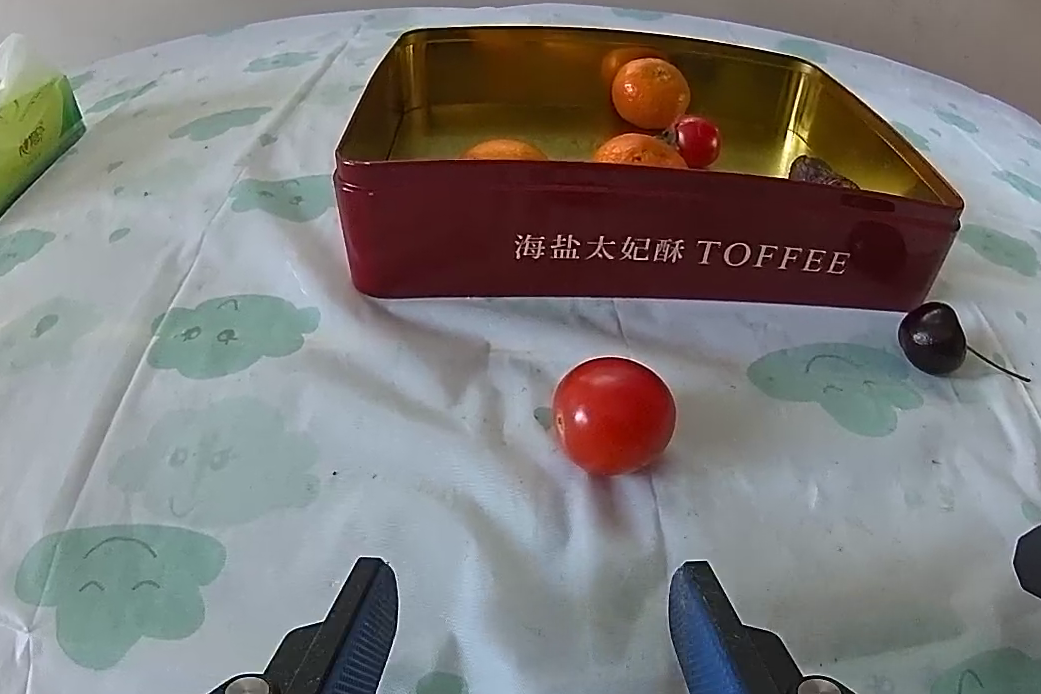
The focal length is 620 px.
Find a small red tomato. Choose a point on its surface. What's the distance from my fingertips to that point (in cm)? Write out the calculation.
Where the fingertips would meet: pixel (530, 571), depth ≈ 13.1 cm
Small red tomato: pixel (613, 405), depth ≈ 14.9 cm
Ahead = object depth − fingertip depth = 14.9 − 13.1 = 1.8 cm
Right of the fingertips ≈ 2.0 cm
Down from the fingertips ≈ -3.6 cm
Distance = √(ahead² + right² + down²) = √(1.8² + 2.0² + (-3.6)²) = 4.5 cm
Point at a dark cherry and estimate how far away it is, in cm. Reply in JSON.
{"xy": [935, 346], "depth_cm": 18.7}
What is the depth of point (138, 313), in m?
0.203
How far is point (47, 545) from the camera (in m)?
0.137
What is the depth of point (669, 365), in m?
0.191
